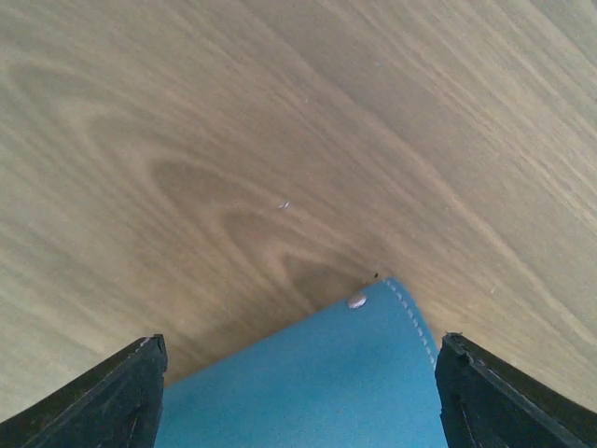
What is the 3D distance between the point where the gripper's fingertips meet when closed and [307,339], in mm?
23

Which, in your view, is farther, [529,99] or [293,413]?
[529,99]

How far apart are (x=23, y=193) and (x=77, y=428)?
0.252ft

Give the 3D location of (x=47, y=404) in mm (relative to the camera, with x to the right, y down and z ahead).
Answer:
(-43, 30, 62)

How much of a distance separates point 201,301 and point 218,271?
0.011 m

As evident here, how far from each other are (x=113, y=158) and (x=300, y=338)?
8.2cm

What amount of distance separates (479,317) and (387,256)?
4.6 cm

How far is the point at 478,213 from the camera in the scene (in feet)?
0.460

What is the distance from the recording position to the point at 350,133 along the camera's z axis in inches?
5.06

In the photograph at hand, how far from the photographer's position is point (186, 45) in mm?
116

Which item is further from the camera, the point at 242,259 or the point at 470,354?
the point at 242,259

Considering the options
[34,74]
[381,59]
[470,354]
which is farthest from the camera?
[381,59]

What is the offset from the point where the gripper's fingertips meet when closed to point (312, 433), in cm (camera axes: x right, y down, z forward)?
(0.4, 2.9, 1.6)

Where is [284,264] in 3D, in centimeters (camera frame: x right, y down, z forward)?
(-0.4, 1.2, 12.4)

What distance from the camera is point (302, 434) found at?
111mm

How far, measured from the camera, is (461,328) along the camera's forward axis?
0.139m

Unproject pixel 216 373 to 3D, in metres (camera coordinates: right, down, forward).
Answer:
(-0.025, 0.046, 0.116)

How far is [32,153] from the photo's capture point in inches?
4.22

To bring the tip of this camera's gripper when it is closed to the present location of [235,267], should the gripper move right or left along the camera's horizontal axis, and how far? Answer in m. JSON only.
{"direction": "left", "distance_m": 0.021}

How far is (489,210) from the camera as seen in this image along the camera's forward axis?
0.464ft

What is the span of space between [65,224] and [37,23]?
0.196ft

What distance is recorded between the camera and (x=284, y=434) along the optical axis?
0.109 m

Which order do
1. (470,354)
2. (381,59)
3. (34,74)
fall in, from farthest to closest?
(381,59), (34,74), (470,354)

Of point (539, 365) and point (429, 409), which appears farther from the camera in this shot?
point (539, 365)

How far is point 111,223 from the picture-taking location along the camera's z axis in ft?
0.368

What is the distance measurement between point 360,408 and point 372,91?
0.107 metres

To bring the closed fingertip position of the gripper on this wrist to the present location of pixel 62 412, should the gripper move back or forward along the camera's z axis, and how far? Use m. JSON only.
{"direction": "back", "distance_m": 0.036}
